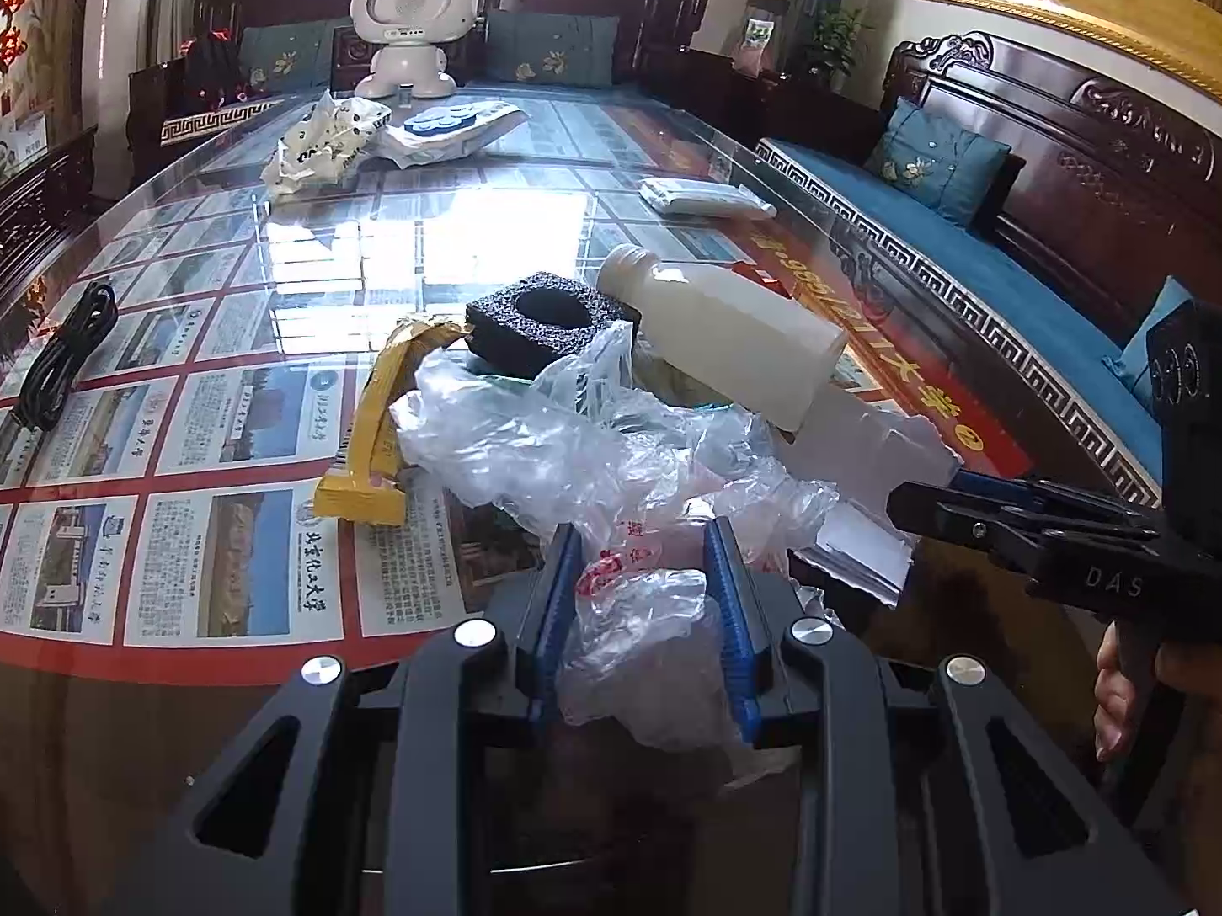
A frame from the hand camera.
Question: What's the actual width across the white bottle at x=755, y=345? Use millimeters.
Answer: about 58 millimeters

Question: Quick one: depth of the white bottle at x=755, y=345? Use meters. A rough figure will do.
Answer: about 0.23 meters

